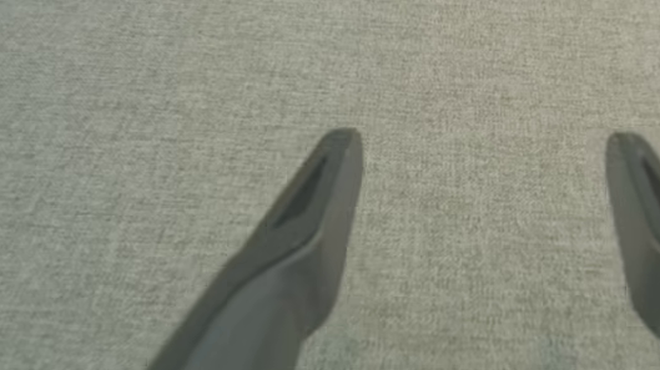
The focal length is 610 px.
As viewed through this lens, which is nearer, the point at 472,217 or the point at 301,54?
the point at 472,217

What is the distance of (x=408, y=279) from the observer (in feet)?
0.491

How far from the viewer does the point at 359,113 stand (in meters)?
0.182

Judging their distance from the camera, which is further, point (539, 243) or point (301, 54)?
point (301, 54)

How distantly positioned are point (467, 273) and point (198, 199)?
73 mm

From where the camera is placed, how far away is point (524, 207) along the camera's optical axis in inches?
6.15

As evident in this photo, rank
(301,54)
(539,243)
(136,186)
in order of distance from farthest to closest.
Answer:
(301,54) > (136,186) > (539,243)

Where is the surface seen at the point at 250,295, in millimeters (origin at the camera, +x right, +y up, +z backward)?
(-9, -13, -77)

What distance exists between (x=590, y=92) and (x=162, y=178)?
12.7 centimetres

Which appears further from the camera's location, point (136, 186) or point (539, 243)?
point (136, 186)

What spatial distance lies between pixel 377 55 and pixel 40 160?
10.0cm

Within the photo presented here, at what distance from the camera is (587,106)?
0.174 metres

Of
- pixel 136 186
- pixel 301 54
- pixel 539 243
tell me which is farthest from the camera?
pixel 301 54

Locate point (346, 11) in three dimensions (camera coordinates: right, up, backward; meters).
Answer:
(0.006, 0.061, -0.212)

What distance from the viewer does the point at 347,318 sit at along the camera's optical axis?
0.147 metres

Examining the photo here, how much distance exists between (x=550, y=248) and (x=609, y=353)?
0.029m

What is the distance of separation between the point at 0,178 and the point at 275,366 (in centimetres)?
13.3

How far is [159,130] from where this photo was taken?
18.6cm

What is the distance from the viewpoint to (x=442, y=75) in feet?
0.619

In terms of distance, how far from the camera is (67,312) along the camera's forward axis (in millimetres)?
157

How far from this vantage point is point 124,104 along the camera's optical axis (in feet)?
0.637

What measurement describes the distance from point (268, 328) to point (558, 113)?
12.9cm

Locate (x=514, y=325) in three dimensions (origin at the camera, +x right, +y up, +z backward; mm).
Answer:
(43, -33, -139)
